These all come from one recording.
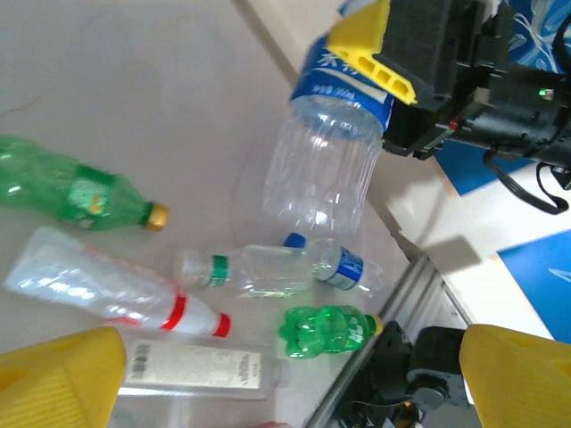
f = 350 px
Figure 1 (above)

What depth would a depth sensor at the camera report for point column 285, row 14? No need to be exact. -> 708 mm
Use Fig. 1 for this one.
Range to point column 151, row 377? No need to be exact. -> 286 mm
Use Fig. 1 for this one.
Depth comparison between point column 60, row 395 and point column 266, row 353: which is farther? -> point column 266, row 353
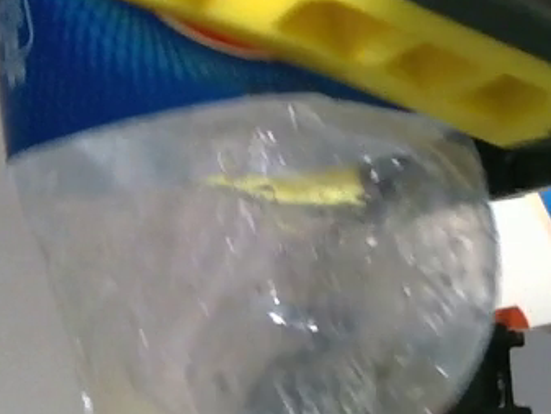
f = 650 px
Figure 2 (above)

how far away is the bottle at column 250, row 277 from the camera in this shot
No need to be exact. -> 69 mm
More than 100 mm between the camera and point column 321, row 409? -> no
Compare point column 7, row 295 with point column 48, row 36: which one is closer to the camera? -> point column 48, row 36
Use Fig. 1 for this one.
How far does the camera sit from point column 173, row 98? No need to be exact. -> 493 mm
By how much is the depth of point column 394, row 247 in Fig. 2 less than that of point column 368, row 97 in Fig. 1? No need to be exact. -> 131 mm
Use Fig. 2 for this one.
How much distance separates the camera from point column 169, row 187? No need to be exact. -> 67 mm
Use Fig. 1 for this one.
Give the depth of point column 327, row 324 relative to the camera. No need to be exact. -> 425 mm
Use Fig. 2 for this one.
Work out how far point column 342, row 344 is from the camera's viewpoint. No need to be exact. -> 73 mm
